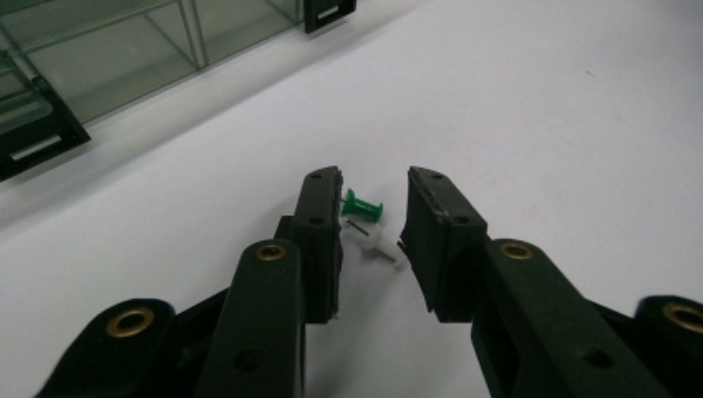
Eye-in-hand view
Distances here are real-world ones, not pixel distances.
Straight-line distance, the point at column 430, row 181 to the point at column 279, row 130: sixty-seven millimetres.
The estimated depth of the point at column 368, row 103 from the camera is one hundred forty-five millimetres.
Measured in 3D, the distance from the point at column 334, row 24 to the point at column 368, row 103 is forty-nine millimetres.
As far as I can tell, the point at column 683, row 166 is one hundred fifty-seven millimetres from the camera.
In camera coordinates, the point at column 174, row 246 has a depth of one hundred seven millimetres.
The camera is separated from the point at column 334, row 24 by one hundred sixty-five millimetres.
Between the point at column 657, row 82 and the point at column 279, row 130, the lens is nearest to the point at column 279, row 130.
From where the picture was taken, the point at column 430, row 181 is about eighty-eight millimetres away.
